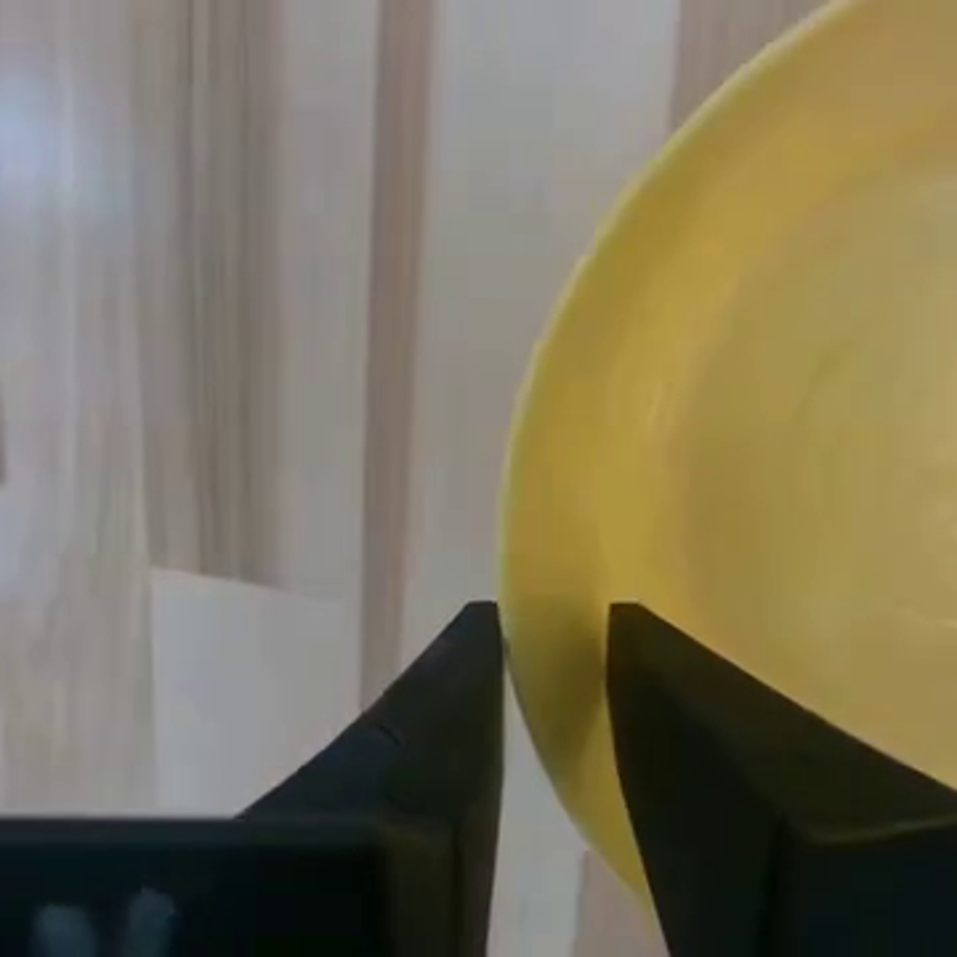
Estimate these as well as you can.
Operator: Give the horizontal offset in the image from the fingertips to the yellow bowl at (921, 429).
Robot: The side offset from the fingertips to the yellow bowl works out to 0.047 metres right.
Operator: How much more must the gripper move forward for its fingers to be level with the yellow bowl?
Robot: Ignoring sideways offset, the yellow bowl is ahead of the fingertips along the gripper's pointing direction by 0.010 metres.
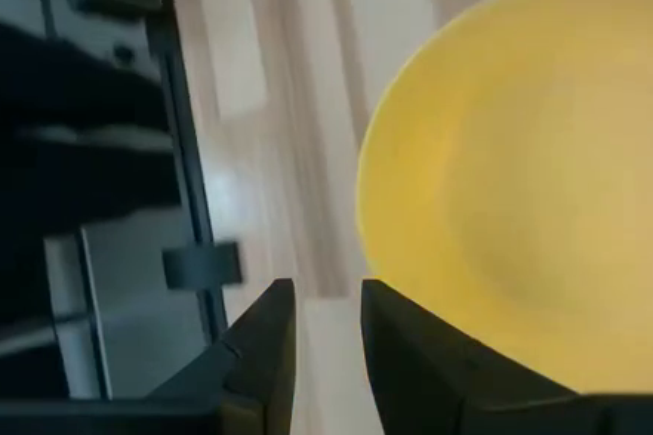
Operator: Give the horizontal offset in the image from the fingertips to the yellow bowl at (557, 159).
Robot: The side offset from the fingertips to the yellow bowl works out to 0.088 metres right.
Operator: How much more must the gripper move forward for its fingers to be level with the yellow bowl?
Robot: Ignoring sideways offset, the yellow bowl is ahead of the fingertips along the gripper's pointing direction by 0.072 metres.
